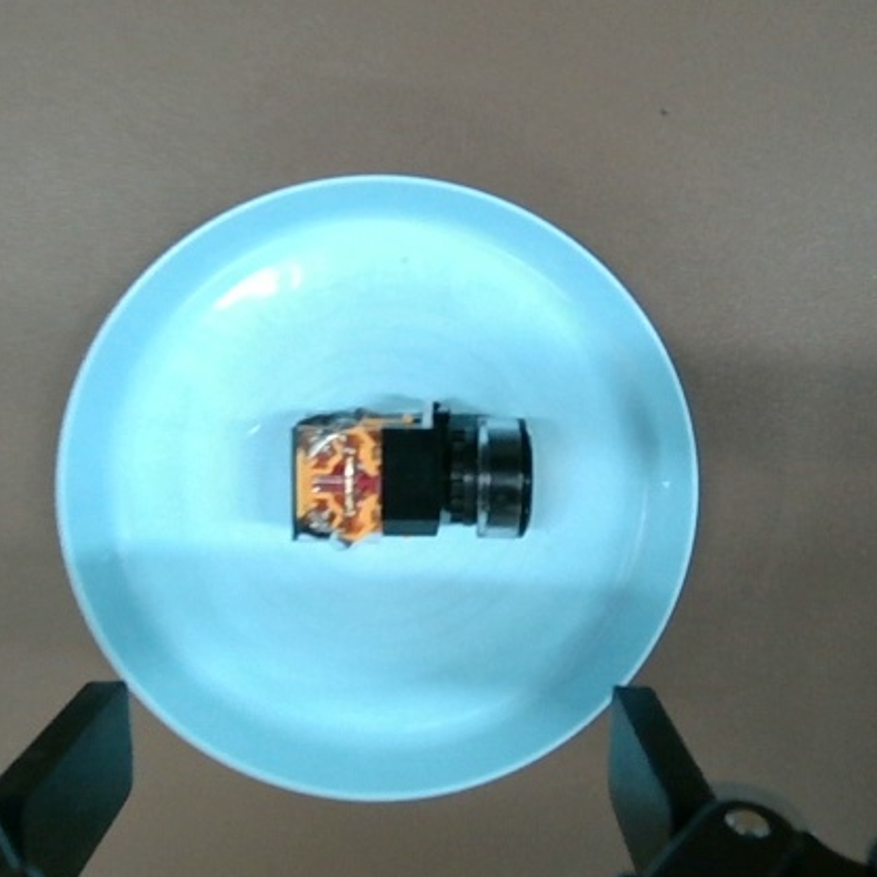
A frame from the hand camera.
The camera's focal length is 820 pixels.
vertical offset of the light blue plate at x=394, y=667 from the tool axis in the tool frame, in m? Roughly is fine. down: 0.02 metres
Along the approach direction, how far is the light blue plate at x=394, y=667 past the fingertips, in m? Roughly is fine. approx. 0.09 metres
